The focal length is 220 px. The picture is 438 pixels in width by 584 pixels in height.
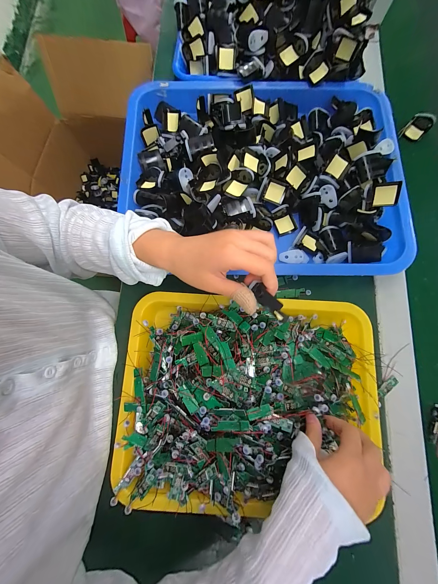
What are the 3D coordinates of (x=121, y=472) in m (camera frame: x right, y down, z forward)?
(-0.118, 0.219, 0.263)

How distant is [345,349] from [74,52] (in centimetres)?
114.7

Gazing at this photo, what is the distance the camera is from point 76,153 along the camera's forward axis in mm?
960

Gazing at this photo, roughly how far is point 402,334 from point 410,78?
3.937 feet

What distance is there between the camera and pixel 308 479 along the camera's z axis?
0.620 ft

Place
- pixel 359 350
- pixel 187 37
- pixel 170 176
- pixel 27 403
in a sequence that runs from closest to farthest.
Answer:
pixel 27 403
pixel 359 350
pixel 170 176
pixel 187 37

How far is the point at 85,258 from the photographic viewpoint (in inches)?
10.99

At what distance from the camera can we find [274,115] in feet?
1.24

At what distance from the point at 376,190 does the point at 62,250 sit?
0.44 m

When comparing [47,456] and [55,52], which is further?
[55,52]

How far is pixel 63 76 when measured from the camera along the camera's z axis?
74.4cm

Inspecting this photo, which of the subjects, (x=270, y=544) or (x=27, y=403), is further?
(x=27, y=403)

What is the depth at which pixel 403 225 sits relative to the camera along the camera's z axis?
1.031 feet

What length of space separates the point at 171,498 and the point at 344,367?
0.870 ft

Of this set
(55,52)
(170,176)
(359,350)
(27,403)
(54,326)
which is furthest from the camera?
(55,52)

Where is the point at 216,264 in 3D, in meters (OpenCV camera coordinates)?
(-0.002, -0.026, 0.208)

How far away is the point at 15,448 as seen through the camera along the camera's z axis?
0.19 m

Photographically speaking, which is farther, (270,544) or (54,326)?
(54,326)

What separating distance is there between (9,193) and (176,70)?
0.37 m

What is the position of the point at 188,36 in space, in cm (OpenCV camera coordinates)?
(-5.8, -48.0, 40.7)

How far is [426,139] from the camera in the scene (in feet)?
1.32

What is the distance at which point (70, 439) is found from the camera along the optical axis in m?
0.24

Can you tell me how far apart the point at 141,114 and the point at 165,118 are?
4.5cm
